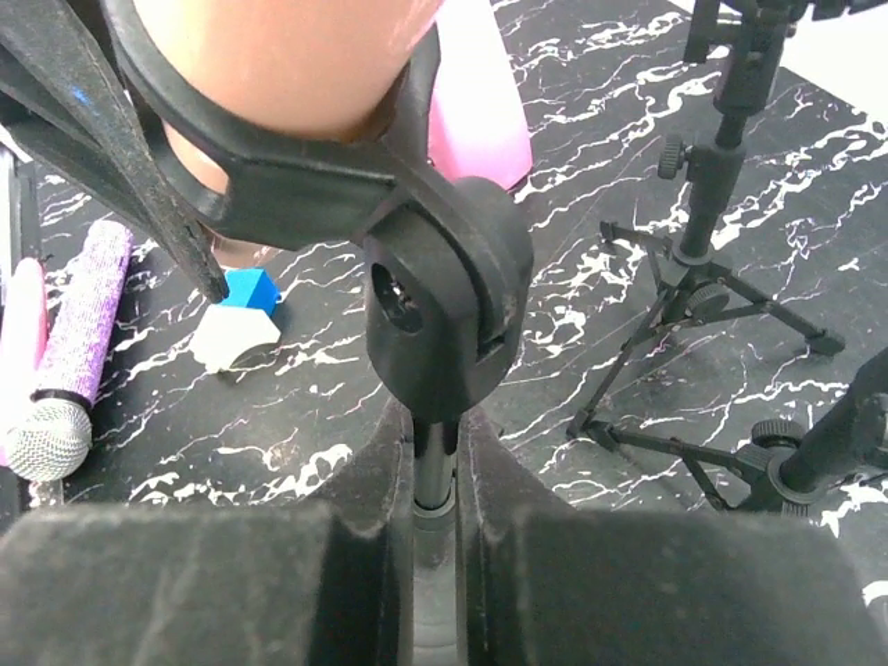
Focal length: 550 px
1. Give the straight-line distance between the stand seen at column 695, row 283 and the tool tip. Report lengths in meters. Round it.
0.22 m
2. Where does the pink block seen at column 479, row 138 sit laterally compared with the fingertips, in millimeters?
28 mm right
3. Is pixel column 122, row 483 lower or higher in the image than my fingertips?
lower
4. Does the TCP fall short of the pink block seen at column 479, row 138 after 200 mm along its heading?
yes
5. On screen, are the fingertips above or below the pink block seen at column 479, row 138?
below
